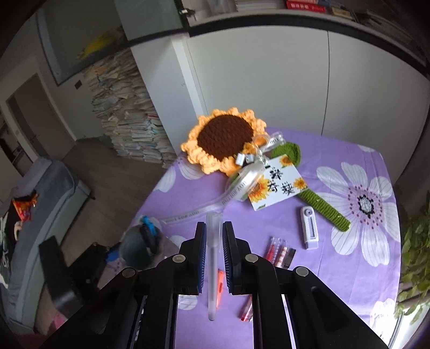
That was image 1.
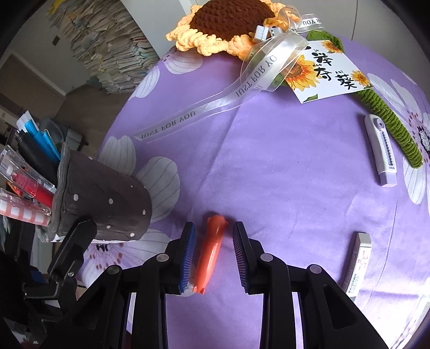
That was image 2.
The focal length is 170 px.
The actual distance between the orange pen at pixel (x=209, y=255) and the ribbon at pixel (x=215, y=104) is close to 0.146 m.
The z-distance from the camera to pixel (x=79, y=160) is 0.083 m.
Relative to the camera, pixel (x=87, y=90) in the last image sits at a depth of 1.500 m.
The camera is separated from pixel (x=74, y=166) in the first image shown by 1.851 m.
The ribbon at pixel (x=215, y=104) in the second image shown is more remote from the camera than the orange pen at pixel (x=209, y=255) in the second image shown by 0.045 m.
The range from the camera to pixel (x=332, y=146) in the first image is 0.346 m.
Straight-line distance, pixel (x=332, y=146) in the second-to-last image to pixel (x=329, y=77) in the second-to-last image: 0.277 m.
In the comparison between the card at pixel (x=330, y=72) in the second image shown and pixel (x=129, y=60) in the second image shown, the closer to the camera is the card at pixel (x=330, y=72) in the second image shown.
